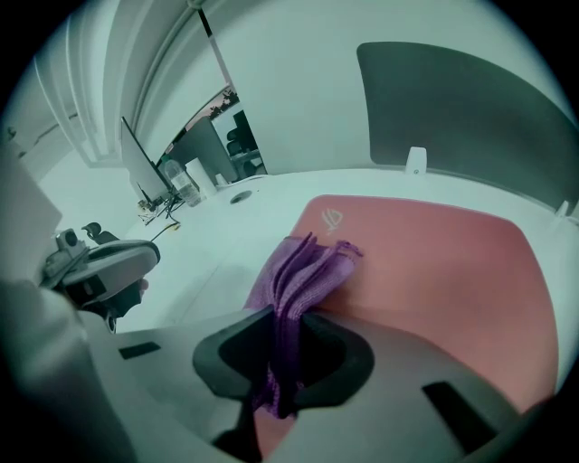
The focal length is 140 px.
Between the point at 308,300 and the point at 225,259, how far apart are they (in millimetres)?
149

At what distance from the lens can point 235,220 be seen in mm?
268

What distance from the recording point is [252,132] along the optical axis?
54.4 cm

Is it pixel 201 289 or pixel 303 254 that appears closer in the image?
pixel 303 254

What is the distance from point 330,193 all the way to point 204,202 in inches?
17.56

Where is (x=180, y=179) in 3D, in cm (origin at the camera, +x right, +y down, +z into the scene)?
(-38.7, -20.2, 39.0)

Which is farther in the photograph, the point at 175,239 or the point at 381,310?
the point at 175,239

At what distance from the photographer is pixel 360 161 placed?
46.2 centimetres

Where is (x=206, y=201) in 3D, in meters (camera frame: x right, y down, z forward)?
(-0.302, -0.128, 0.446)

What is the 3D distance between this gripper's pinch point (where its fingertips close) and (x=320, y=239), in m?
0.09

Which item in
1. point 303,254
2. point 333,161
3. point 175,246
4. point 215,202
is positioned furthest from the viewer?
point 333,161

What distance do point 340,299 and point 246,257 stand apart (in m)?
0.13

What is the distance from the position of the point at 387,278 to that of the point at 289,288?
0.09m

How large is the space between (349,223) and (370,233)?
0.03 meters

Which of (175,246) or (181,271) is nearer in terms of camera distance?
(181,271)

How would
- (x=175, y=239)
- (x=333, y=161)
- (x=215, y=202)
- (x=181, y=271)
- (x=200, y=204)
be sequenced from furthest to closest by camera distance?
(x=333, y=161) → (x=200, y=204) → (x=215, y=202) → (x=175, y=239) → (x=181, y=271)

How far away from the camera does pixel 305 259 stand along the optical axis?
0.11 metres

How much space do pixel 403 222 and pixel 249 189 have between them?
0.37 m

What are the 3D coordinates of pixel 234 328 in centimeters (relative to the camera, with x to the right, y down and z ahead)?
(-3.0, 5.1, 6.4)

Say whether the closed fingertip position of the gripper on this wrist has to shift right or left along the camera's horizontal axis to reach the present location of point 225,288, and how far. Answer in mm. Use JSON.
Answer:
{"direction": "left", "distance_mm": 72}

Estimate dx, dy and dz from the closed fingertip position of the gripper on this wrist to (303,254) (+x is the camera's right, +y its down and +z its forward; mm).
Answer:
(18, -38, 4)

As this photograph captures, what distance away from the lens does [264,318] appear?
0.09 metres

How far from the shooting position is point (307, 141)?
0.49 m

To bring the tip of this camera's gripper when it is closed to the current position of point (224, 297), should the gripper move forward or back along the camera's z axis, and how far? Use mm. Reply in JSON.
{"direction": "forward", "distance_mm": 40}

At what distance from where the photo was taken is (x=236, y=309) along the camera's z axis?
0.13 metres

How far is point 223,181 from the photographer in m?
0.46

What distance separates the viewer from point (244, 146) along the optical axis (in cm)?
125.4
